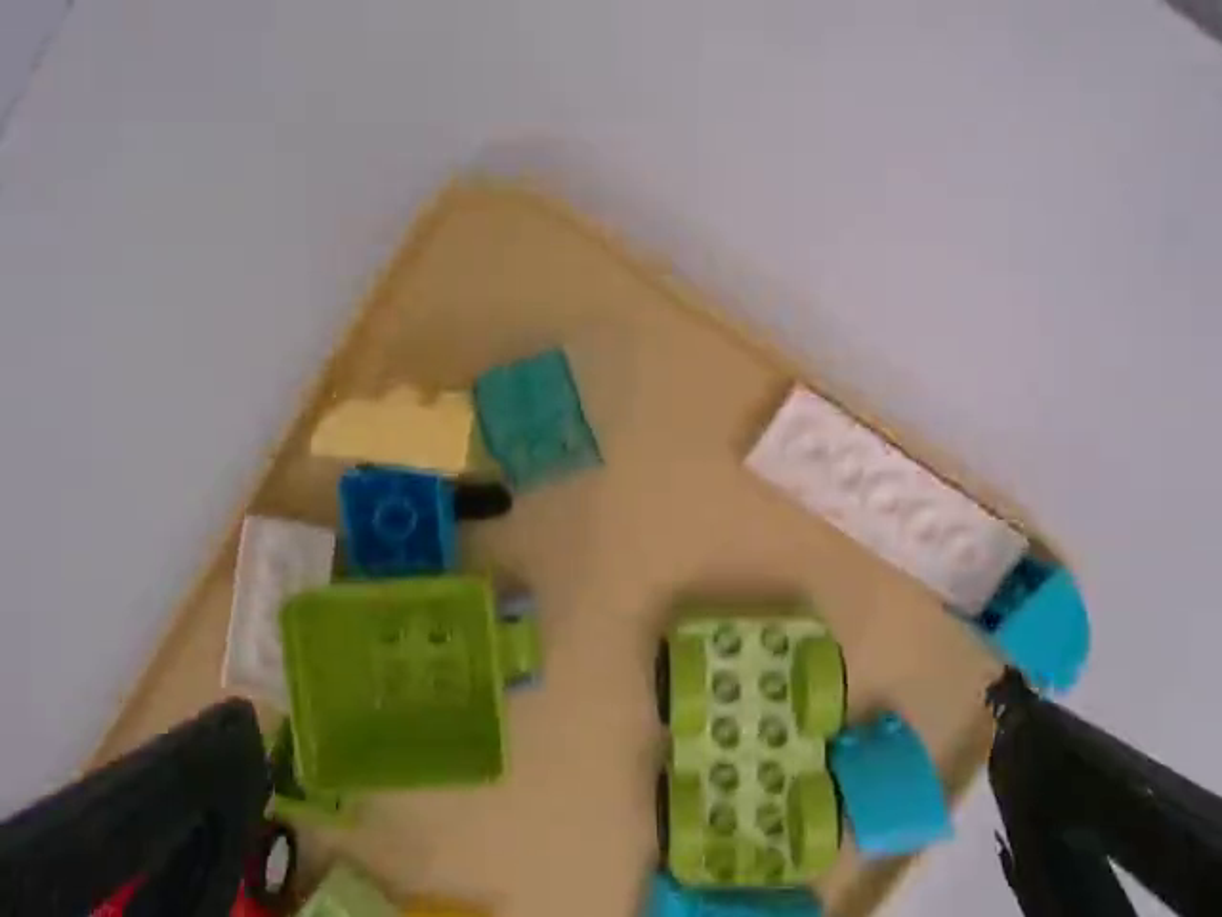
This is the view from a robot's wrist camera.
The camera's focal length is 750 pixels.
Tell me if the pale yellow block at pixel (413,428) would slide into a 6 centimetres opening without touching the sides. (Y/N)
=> Y.
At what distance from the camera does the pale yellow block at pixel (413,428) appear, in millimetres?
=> 230
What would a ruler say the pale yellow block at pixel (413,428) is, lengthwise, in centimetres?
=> 4.7
